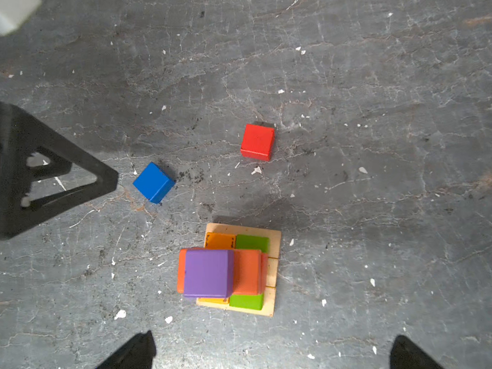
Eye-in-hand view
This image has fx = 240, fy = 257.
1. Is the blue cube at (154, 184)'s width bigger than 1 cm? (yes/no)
Yes.
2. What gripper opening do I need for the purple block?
Side to side, the width of the purple block is about 3.2 cm.
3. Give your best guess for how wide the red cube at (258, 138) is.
The physical width of the red cube at (258, 138) comes out to 3.1 cm.
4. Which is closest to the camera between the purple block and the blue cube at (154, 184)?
Looking at the purple block and the blue cube at (154, 184), the camera sits closer to the purple block.
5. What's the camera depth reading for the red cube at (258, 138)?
The camera is separated from the red cube at (258, 138) by 25.2 cm.
